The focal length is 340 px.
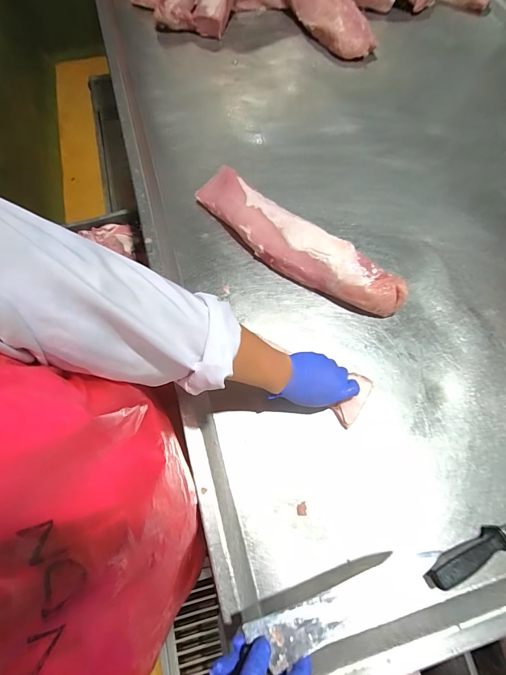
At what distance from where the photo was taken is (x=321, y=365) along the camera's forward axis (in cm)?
52.3

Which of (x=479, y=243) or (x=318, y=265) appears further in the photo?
(x=479, y=243)

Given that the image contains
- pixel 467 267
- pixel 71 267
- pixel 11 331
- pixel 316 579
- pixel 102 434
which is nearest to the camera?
pixel 11 331

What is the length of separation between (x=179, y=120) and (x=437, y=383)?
0.83 metres

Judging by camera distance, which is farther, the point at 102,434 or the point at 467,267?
the point at 467,267

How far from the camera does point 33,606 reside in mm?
194

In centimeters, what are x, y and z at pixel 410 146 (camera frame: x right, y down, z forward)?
(38.0, -46.2, 81.2)

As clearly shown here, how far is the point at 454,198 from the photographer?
2.410 ft

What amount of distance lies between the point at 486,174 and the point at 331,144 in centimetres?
36.0

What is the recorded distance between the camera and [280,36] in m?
0.96

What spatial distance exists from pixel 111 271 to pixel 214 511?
38.0 centimetres

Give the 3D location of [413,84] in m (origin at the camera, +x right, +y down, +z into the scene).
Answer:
(0.434, -0.683, 0.907)

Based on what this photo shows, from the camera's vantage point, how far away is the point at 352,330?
0.62 meters

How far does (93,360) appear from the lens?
0.28 m

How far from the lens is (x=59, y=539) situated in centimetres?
21.9

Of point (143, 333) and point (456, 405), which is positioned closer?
point (143, 333)

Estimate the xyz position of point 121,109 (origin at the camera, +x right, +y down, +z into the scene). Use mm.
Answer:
(-307, -533, 785)

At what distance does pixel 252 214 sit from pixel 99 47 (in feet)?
7.15

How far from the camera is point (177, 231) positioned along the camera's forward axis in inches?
26.95

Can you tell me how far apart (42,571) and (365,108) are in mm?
1042

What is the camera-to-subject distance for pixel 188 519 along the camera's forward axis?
399mm

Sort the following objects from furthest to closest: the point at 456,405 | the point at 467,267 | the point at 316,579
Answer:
the point at 467,267 → the point at 456,405 → the point at 316,579

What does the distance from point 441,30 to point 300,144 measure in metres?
0.68
